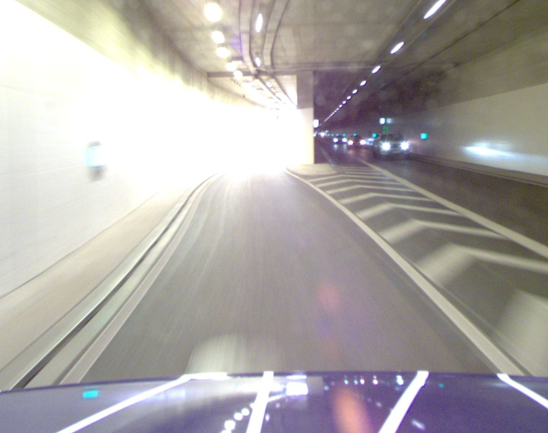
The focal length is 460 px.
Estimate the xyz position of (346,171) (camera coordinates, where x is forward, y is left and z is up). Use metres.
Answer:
(23.30, -3.70, 2.33)

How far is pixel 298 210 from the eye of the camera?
11483mm

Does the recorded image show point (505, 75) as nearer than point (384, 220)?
No

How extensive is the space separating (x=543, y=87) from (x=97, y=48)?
13897mm

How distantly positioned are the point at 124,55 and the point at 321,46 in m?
8.57

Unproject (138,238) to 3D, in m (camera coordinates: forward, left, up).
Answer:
(7.96, 2.33, -0.35)

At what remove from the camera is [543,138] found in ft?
48.5

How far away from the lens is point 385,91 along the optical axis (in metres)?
32.6

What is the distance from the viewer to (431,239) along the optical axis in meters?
8.05

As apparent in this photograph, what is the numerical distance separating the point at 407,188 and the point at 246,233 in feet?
29.0

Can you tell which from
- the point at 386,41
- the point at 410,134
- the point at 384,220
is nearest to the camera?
the point at 384,220

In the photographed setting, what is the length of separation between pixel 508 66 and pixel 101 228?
16229 millimetres

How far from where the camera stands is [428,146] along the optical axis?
29.9 m

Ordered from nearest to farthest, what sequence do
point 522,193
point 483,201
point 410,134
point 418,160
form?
1. point 483,201
2. point 522,193
3. point 418,160
4. point 410,134

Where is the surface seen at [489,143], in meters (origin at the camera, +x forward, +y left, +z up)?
(19.39, -9.19, 3.18)

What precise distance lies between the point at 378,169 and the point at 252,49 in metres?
10.0

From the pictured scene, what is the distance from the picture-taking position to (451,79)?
24137 mm

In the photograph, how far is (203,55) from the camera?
1822 cm

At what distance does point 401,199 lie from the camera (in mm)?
13130

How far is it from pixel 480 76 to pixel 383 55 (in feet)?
19.3

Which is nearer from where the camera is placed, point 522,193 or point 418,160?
point 522,193

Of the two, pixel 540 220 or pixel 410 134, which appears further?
pixel 410 134

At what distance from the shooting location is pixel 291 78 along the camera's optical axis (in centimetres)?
2361
